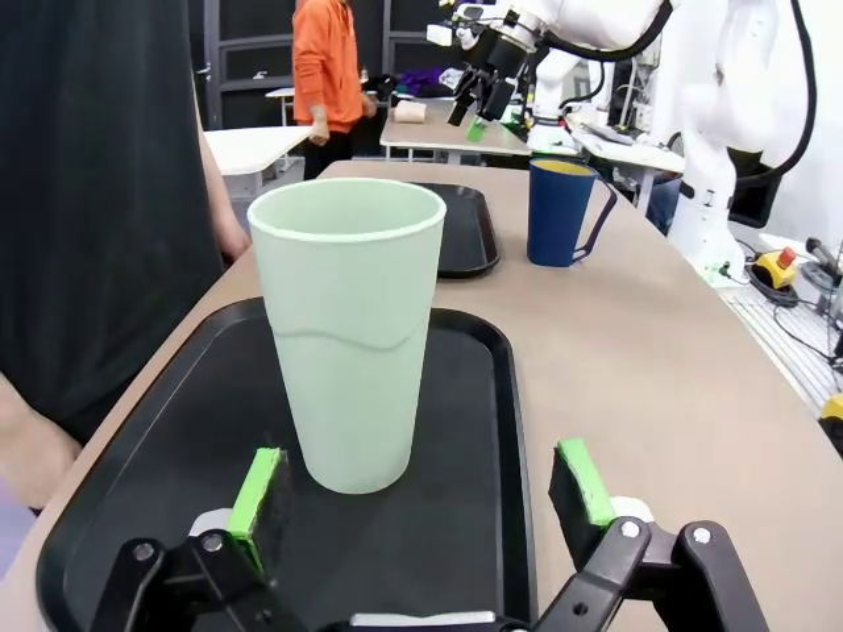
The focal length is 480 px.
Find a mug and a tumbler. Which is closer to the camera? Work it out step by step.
Mug: at (567, 211), depth ≈ 50.7 cm
Tumbler: at (348, 329), depth ≈ 19.1 cm
Depths: 19.1 < 50.7
Closer to the camera: tumbler
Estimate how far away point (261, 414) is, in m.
0.311
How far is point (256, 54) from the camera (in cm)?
402.7
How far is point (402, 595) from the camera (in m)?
0.208
